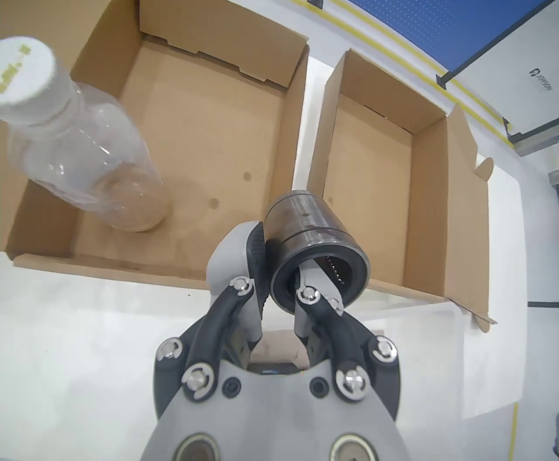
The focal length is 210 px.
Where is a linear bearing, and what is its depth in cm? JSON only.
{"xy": [312, 227], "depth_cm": 11.4}
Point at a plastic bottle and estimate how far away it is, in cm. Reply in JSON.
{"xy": [86, 160], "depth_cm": 9.8}
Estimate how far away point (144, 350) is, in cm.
21.5
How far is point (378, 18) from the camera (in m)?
1.567
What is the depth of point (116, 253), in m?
0.215
